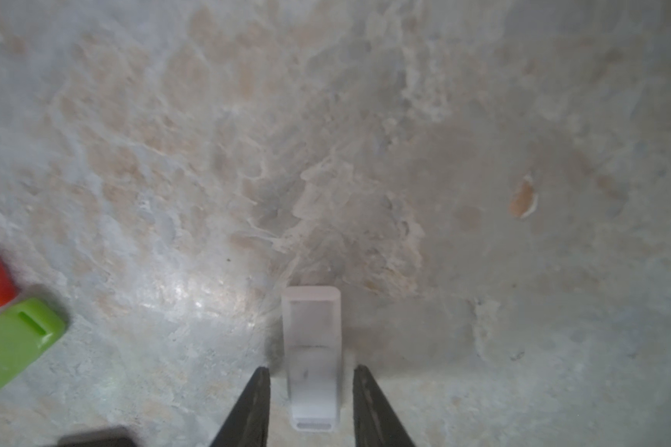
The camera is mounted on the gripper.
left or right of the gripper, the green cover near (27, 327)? Going by the photo, left.
